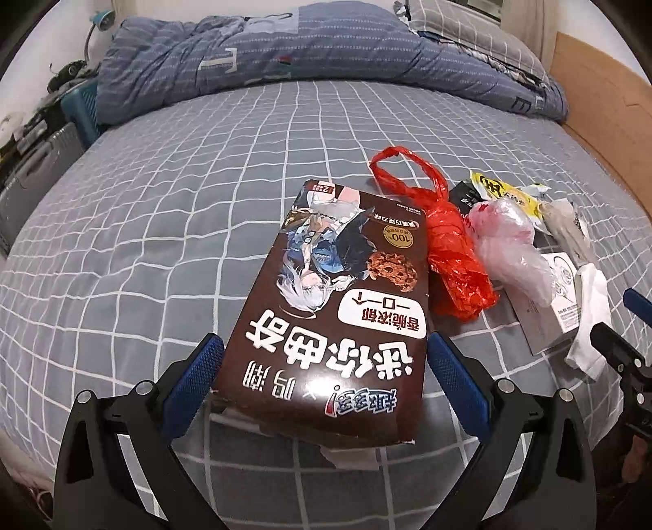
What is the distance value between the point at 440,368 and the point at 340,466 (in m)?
0.077

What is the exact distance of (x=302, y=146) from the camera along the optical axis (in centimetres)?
31.1

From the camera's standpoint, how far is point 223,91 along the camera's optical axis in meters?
0.602

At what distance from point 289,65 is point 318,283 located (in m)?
0.748

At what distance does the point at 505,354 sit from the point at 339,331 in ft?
0.439

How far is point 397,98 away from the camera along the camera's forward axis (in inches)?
20.52

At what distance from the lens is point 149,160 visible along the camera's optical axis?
32.9cm

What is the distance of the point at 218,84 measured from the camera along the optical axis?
1.895 feet

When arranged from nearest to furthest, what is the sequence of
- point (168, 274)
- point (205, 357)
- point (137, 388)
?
point (137, 388) → point (205, 357) → point (168, 274)

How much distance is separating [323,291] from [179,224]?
183 millimetres

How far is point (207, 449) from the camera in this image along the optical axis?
4.01 inches

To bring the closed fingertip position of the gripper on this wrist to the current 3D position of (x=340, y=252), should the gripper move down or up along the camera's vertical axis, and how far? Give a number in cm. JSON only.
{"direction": "up", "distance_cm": 4.3}

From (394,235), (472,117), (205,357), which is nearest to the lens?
(205,357)

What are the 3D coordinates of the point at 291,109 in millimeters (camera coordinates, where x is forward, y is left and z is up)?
(433, 63, 320)

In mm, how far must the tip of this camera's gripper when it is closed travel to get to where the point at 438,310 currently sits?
81

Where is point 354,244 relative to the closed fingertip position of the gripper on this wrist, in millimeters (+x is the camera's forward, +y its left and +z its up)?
(8, -18, 48)

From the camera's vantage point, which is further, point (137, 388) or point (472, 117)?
point (472, 117)

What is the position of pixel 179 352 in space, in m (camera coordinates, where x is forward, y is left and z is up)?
(0.138, 0.094, -0.056)

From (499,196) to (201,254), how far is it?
1.071ft

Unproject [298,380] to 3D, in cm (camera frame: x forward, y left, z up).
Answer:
(9.5, 1.0, -4.6)

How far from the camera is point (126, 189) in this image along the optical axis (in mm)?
273

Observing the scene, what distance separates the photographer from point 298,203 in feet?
0.516

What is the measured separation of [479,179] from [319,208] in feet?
0.729

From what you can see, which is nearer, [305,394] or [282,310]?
[305,394]

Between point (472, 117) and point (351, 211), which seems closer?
point (351, 211)

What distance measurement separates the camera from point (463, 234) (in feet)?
0.521

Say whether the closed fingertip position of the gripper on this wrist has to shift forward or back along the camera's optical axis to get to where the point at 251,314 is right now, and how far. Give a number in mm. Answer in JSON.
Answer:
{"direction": "back", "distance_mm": 19}
